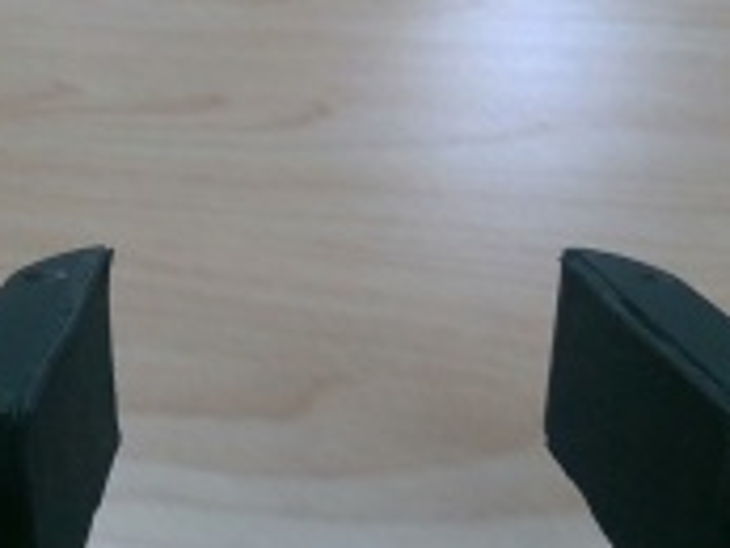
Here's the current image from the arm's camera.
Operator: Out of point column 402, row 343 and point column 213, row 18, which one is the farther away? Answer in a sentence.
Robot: My answer is point column 213, row 18.
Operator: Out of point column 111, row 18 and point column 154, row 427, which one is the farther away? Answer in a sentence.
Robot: My answer is point column 111, row 18.
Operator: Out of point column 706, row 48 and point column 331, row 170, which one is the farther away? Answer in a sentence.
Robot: My answer is point column 706, row 48.
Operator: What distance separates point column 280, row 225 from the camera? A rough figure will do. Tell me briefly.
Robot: Roughly 250 mm.
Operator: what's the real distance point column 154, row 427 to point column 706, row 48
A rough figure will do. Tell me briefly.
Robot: Approximately 215 mm.
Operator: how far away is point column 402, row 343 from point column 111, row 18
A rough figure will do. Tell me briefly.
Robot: Roughly 165 mm in a straight line.
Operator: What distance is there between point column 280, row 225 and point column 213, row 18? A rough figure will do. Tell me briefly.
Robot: About 101 mm, straight-line.
